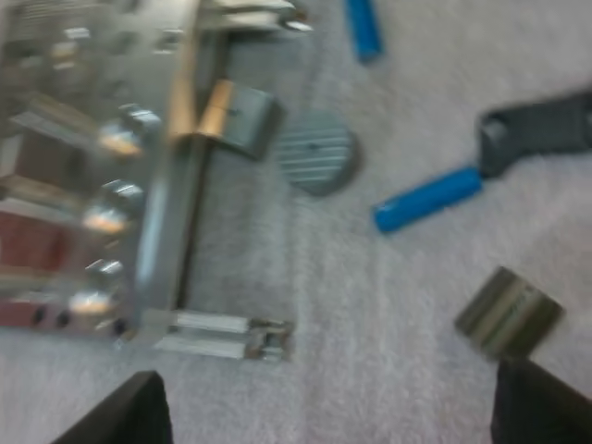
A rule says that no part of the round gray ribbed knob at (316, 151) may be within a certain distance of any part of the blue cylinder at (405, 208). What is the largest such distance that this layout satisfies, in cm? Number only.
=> 3.0
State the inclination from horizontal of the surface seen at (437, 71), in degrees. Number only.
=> 0
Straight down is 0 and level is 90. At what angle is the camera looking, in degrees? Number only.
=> 27
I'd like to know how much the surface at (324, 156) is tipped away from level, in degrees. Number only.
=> 6
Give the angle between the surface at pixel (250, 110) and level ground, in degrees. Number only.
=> 1
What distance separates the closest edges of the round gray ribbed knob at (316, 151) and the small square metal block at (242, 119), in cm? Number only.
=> 1.9
